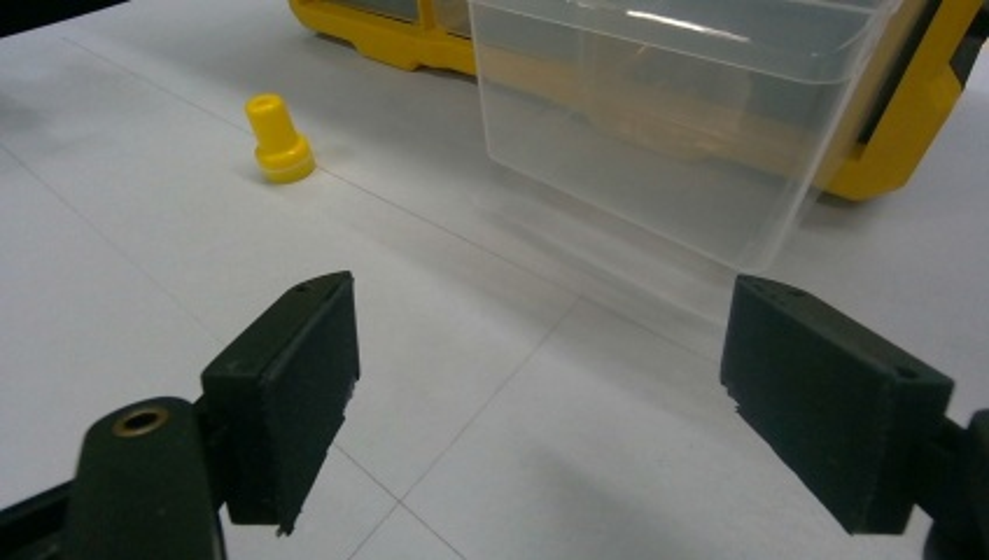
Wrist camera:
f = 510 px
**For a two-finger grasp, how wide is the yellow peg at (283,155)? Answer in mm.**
Approximately 20 mm.

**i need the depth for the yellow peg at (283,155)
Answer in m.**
Approximately 0.241 m.

